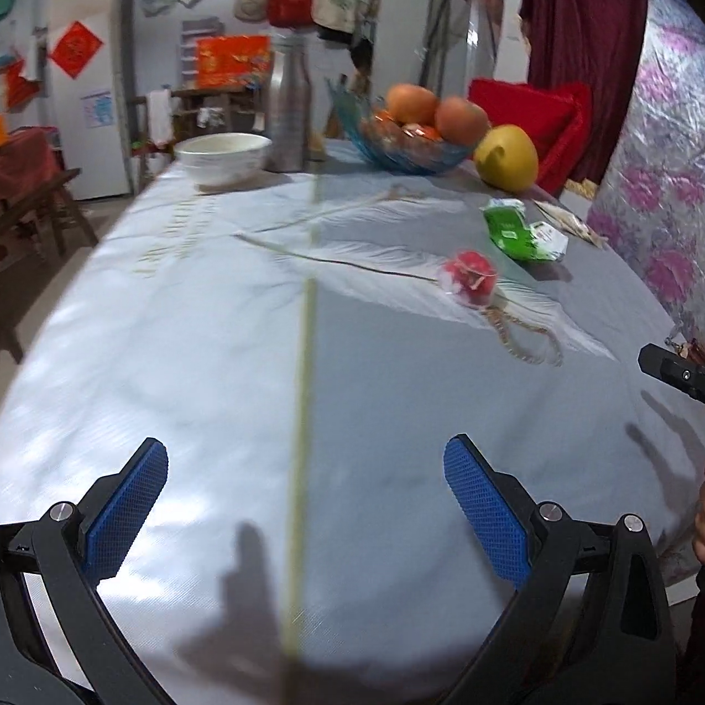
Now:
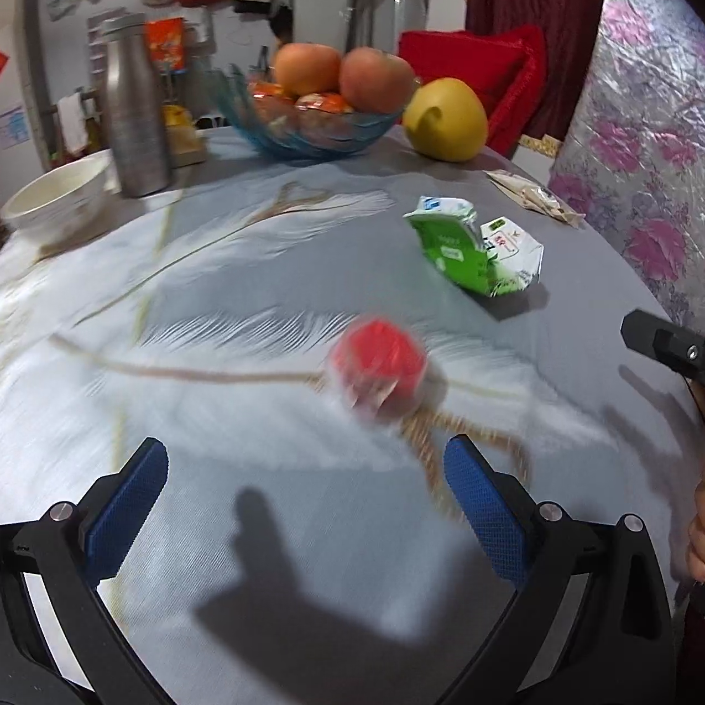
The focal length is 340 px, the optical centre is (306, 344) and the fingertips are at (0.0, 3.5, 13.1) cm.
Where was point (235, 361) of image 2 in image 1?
[383, 265]
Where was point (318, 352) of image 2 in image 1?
[432, 270]
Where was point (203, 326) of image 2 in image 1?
[359, 245]
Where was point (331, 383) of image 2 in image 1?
[442, 284]
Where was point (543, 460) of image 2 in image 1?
[570, 352]
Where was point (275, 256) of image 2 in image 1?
[398, 222]
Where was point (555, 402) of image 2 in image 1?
[575, 328]
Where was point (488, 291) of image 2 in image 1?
[531, 256]
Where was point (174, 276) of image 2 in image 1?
[331, 219]
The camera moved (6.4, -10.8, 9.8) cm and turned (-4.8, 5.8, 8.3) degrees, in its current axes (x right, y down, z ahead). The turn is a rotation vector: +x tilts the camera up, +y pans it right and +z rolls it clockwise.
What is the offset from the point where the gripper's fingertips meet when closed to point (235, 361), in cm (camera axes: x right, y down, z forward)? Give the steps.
In image 1: (383, 265)
Lens distortion: small
Without the rotation = (383, 265) rotated by (4.8, -5.8, -8.3) degrees = (335, 228)
Disparity in y = 228 − 361 = -133 px
Pixels from centre = 228 − 344 = -116 px
Depth = (focal length × move down − pixels from centre × move ahead) / disparity = (340 × (-10.8) − (-116) × 9.8) / (-133) = (-3672 − (-1136.8)) / (-133) = -2535.2 / (-133) = 19.1 cm
Right of the camera = (x − centre x) × depth / focal length = (235 − 306) × 19.1 / 340 = -4.0 cm
Down from the camera = (y − centre y) × depth / focal length = (361 − 344) × 19.1 / 340 = 1.0 cm
From the fingertips = (right, down, depth) − fingertips = (-4.0, 1.0, 19.1) − (0.0, 3.5, 13.1) = (-4.0, -2.5, 6.0) cm
Would closing now pinch that exact spot? no
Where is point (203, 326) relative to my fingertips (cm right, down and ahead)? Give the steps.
In image 1: (359, 245)
Lens distortion: small
Without the rotation = (359, 245) rotated by (4.8, -5.8, -8.3) degrees = (308, 210)
Disparity in y = 210 − 326 = -116 px
Pixels from centre = 210 − 344 = -134 px
Depth = (focal length × move down − pixels from centre × move ahead) / disparity = (340 × (-10.8) − (-134) × 9.8) / (-116) = (-3672 − (-1313.2)) / (-116) = -2358.8 / (-116) = 20.3 cm
Right of the camera ≈ -6.4 cm
Down from the camera ≈ -1.1 cm
From the fingertips = (right, down, depth) − fingertips = (-6.4, -1.1, 20.3) − (0.0, 3.5, 13.1) = (-6.4, -4.6, 7.2) cm
Would closing now pinch that exact spot? no
